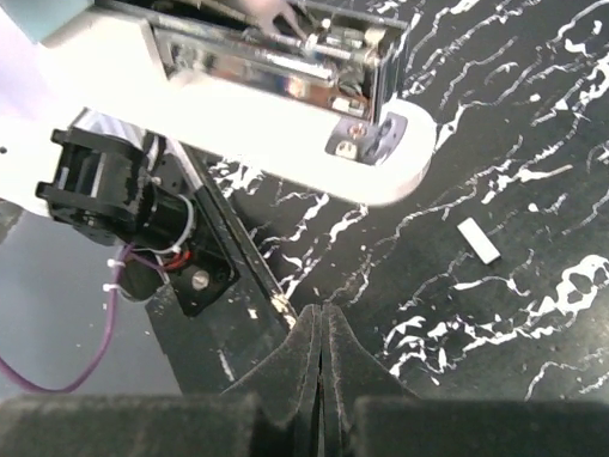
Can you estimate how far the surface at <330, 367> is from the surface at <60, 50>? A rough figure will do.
93 mm or so.
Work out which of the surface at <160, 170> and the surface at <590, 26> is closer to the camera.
That would be the surface at <590, 26>.
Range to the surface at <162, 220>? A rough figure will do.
452 mm or so.
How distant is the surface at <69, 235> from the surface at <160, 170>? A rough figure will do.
Just about 173 mm.
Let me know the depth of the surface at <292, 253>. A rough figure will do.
Looks like 424 mm.
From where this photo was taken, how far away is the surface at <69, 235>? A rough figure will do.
It's 619 mm away.
